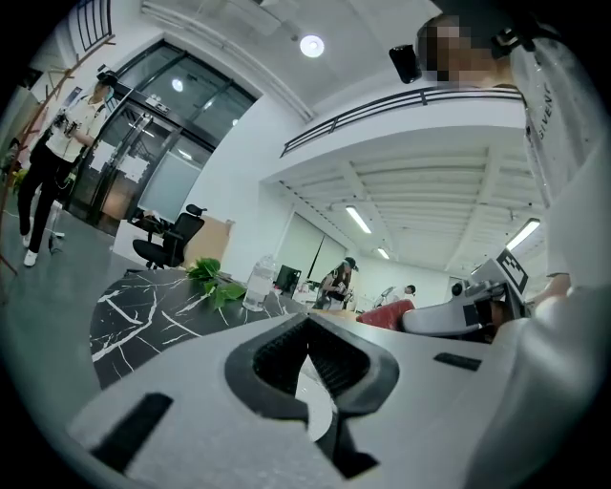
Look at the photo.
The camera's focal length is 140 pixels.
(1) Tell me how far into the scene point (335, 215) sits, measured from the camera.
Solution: 4.12 m.
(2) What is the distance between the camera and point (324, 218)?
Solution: 4.60 m.
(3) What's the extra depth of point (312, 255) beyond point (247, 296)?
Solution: 4.27 m.
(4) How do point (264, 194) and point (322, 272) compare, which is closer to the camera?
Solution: Point (264, 194).
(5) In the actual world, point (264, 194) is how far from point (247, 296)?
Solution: 3.15 m.
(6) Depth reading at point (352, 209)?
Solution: 2.73 m.
